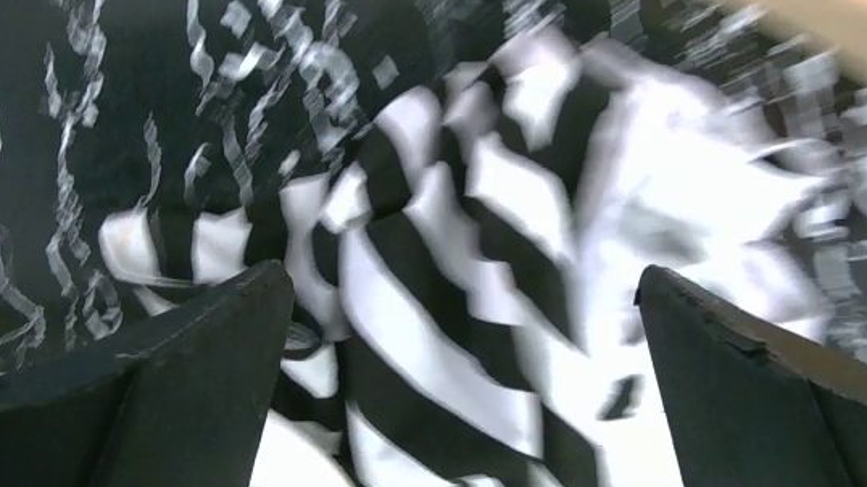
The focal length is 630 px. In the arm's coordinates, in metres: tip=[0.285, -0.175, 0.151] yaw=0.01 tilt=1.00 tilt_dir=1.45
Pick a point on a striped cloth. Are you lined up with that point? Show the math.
Striped cloth: pixel (468, 358)
Going straight down, the gripper lands at: (421, 279)
Error right in the picture ≈ 0.017 m
Error up in the picture ≈ -0.029 m
Picture right, in the arm's axes = (cos(yaw), sin(yaw)) = (cos(0.01), sin(0.01)) = (1.000, 0.010)
Picture up, in the arm's axes = (-sin(yaw), cos(yaw)) = (-0.010, 1.000)
Move = error right · picture right + error up · picture up = 0.017 · (1.000, 0.010) + (-0.029) · (-0.010, 1.000) = (0.017, -0.029) m
Target = tip + move = (0.285, -0.175) + (0.017, -0.029) = (0.302, -0.204) m
Length of the move = √(0.017² + (-0.029)²) = 0.034 m
Lined up (within 0.02 m)? 0.034 ≥ 0.02, so no
